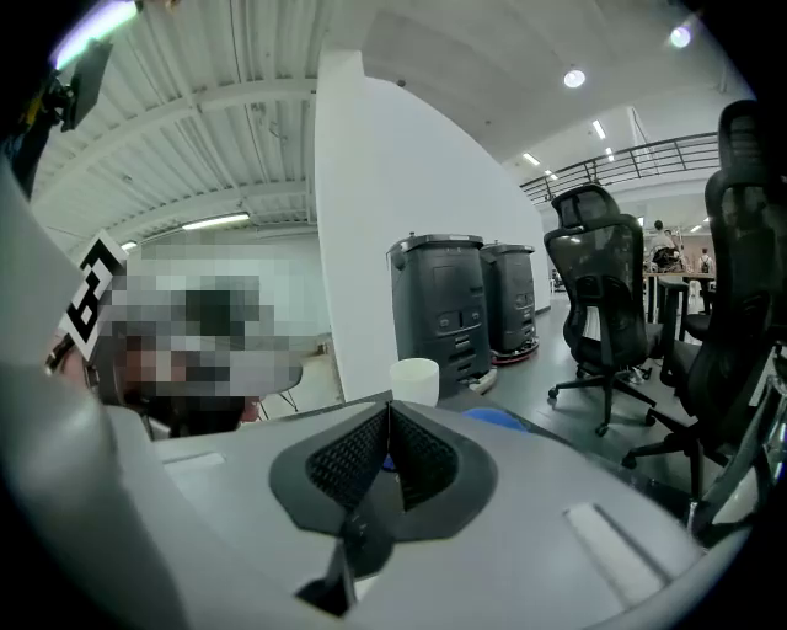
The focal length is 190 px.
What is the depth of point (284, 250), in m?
3.334
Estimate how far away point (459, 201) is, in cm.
170.7
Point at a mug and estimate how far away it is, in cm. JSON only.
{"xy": [416, 382], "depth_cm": 25.8}
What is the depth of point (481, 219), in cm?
188.1
